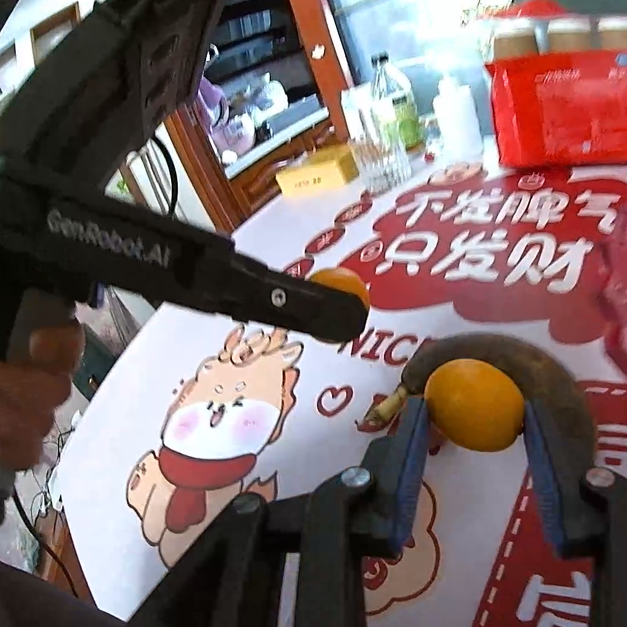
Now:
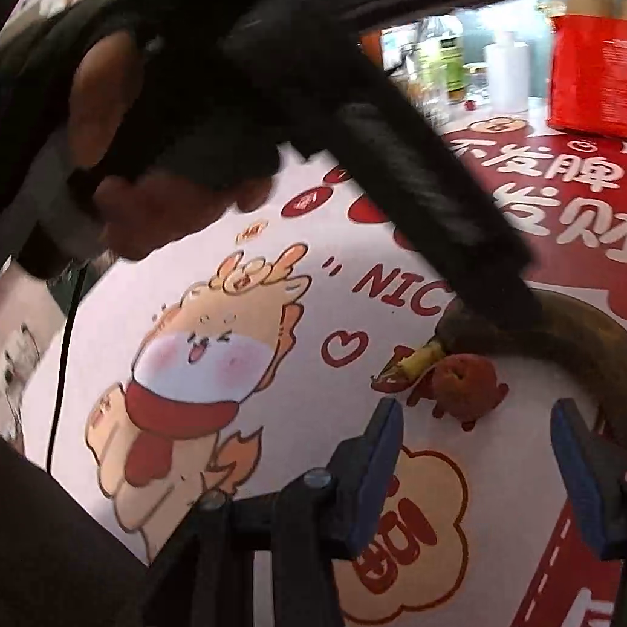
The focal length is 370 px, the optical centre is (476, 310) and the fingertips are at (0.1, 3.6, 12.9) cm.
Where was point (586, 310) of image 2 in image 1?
[520, 346]
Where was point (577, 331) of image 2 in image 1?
[513, 365]
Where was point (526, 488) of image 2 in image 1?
[482, 496]
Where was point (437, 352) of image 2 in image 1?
[403, 395]
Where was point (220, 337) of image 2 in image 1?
[235, 402]
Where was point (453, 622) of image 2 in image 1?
[432, 609]
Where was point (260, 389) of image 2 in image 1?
[272, 441]
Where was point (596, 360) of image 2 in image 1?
[530, 388]
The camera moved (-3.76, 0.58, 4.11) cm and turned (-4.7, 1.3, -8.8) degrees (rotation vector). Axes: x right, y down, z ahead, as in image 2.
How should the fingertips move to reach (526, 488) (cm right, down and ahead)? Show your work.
In image 1: (482, 496)
Lens distortion: too large to triangulate
Estimated depth ≈ 15.1 cm
Right of the camera ≈ 2.2 cm
Down from the camera ≈ 7.9 cm
From the fingertips = (right, down, depth) − fingertips = (2.2, 7.9, 15.1) − (0.1, 3.6, 12.9) = (2.1, 4.3, 2.2) cm
Between the fingers? no
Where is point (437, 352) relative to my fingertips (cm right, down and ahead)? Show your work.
In image 1: (403, 395)
Lens distortion: small
Without the rotation = (403, 395) rotated by (4.7, -1.3, 8.8) degrees = (386, 351)
Parallax in x = 386 − 437 = -51 px
Pixels from centre = 386 − 476 = -90 px
Depth = (focal length × move right − pixels from centre × move ahead) ÷ parallax = (370 × (-3.76) − (-90) × 4.11) ÷ (-51) = (-1391.2 − (-369.9)) ÷ (-51) = -1021.3 ÷ (-51) = 20.0 cm
Right of the camera = (x − centre x) × depth ÷ focal length = (437 − 476) × 20.0 ÷ 370 = -2.1 cm
Down from the camera = (y − centre y) × depth ÷ focal length = (352 − 310) × 20.0 ÷ 370 = 2.3 cm
From the fingertips = (right, down, depth) − fingertips = (-2.1, 2.3, 20.0) − (0.1, 3.6, 12.9) = (-2.2, -1.3, 7.1) cm
Between the fingers? no
